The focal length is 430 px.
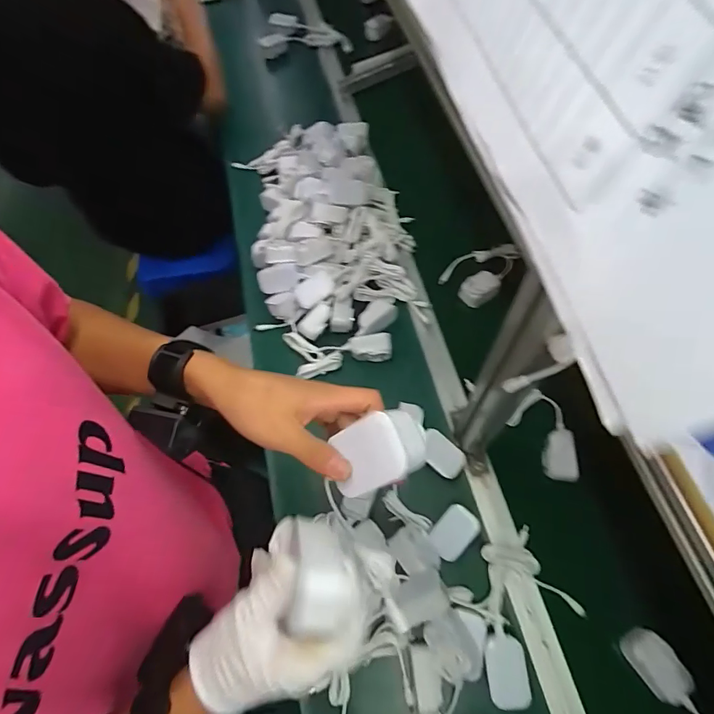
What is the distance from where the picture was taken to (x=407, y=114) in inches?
41.56

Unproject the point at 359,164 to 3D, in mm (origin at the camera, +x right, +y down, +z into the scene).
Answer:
(5, -387, 851)

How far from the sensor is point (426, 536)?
1.940 feet

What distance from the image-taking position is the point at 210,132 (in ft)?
3.549

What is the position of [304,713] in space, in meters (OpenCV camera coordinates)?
(-0.063, 0.430, 0.531)

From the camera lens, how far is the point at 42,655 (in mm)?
242

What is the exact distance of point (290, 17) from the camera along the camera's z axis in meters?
1.146

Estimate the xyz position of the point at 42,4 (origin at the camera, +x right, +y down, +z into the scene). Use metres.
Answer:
(-0.643, -0.725, 0.854)

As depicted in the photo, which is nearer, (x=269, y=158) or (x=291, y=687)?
(x=291, y=687)

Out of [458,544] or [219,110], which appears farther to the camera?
[219,110]

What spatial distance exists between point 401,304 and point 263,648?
615mm

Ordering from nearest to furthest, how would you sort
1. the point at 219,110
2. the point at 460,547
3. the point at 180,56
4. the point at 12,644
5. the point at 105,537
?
the point at 12,644 < the point at 105,537 < the point at 460,547 < the point at 180,56 < the point at 219,110

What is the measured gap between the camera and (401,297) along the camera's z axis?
0.781 metres

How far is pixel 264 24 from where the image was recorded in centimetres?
114.8

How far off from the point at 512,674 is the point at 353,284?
1.929ft

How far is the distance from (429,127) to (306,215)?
1.586 feet

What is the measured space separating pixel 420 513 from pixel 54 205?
1.167 meters

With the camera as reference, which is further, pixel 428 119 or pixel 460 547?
pixel 428 119

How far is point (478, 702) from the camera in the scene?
0.573m

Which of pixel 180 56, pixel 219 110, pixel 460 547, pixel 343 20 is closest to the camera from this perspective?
pixel 460 547

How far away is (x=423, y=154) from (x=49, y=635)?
44.70 inches

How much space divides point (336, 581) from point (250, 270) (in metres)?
0.744

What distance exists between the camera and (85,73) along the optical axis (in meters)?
0.986
